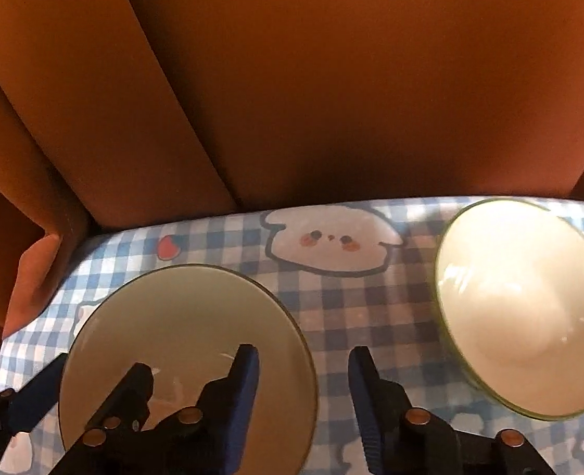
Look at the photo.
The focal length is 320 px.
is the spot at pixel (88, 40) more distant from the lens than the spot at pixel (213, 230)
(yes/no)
no
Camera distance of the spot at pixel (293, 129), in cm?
It's about 20.3 cm away.
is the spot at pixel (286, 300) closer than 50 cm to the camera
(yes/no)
yes
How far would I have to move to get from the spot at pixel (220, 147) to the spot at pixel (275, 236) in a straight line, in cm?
approx 7.7 cm
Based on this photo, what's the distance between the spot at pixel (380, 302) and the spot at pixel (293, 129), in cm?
The distance is about 12.6 cm.
